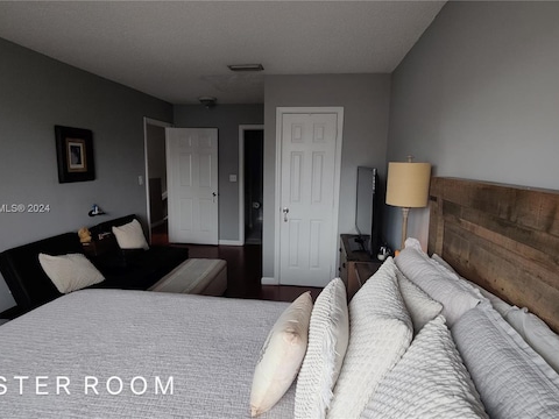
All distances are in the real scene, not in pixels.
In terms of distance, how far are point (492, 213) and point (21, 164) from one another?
3355mm

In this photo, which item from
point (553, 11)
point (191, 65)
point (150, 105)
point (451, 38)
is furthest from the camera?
point (150, 105)

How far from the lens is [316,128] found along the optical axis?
3402 millimetres

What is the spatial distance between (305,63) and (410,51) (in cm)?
95

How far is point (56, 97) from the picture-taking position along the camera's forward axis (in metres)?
2.83

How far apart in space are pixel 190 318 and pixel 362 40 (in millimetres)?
2371

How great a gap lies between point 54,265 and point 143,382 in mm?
1811

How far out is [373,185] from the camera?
239cm

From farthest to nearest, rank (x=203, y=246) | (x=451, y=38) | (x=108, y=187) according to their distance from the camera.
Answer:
(x=203, y=246) → (x=108, y=187) → (x=451, y=38)

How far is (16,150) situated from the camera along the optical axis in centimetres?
247

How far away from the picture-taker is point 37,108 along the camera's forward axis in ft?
8.65

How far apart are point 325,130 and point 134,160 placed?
2661 millimetres

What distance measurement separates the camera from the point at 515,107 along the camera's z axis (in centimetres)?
112

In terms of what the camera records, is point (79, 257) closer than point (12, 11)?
No

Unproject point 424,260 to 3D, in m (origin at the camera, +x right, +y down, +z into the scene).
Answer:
(0.68, 0.24, 1.40)

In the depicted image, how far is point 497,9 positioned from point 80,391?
221 centimetres

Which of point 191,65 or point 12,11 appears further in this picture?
point 191,65

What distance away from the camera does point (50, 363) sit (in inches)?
45.9

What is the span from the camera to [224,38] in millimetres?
2336

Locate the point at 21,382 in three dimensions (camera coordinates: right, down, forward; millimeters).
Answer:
(-948, 635, 1065)

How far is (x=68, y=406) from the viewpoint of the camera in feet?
3.20

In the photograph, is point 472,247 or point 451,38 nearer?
point 472,247

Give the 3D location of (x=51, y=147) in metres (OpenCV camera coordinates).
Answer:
(-2.18, -0.60, 2.79)
